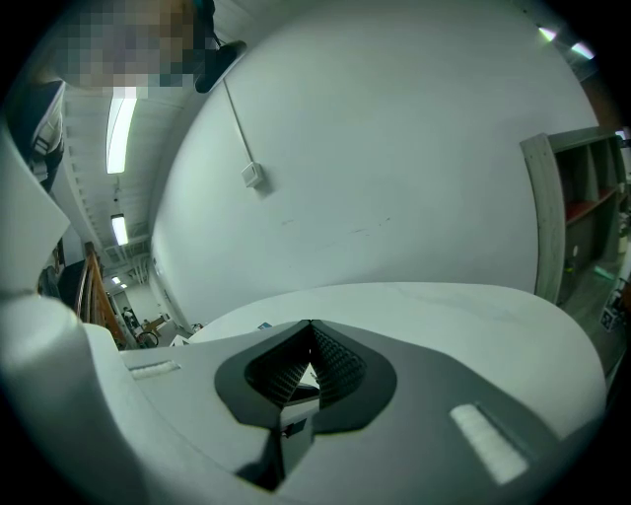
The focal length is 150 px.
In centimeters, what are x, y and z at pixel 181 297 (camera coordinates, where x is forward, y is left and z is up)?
(171.8, 193.9, -67.7)

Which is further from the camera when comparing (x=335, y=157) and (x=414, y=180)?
(x=335, y=157)

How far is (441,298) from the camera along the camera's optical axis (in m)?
0.234

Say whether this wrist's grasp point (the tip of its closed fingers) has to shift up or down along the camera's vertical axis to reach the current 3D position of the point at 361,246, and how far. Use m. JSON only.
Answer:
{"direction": "up", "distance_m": 0.072}

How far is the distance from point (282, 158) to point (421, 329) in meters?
0.681

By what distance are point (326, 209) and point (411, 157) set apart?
13.06 inches

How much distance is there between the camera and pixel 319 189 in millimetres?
519

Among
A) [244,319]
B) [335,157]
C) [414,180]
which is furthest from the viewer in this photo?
[244,319]

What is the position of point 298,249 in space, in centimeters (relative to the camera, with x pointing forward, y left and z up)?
(62.9, 6.6, 1.0)

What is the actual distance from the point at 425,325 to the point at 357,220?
0.378 meters

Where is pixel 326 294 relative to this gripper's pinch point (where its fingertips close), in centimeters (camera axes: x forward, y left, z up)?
(38.2, -5.1, -9.2)

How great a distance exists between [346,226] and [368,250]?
0.375 ft

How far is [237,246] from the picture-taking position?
794mm

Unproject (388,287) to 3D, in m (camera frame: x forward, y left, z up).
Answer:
(0.367, -0.200, -0.096)

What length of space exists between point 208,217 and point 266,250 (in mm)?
529

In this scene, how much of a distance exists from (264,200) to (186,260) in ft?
4.055

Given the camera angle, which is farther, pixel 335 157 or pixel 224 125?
pixel 224 125

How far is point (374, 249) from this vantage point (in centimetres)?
50.0

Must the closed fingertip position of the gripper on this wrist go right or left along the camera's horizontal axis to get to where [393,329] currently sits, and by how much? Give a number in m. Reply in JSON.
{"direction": "right", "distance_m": 0.149}

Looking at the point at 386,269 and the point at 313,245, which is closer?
the point at 386,269

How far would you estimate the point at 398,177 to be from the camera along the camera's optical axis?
400mm

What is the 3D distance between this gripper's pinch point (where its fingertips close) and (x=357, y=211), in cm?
45.4

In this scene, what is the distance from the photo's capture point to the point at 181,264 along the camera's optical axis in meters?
1.318

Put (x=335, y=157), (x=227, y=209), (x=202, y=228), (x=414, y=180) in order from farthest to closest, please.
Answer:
1. (x=202, y=228)
2. (x=227, y=209)
3. (x=335, y=157)
4. (x=414, y=180)

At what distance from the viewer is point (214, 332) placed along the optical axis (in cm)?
49.2

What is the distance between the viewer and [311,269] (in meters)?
0.633

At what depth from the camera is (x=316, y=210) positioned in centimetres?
54.7
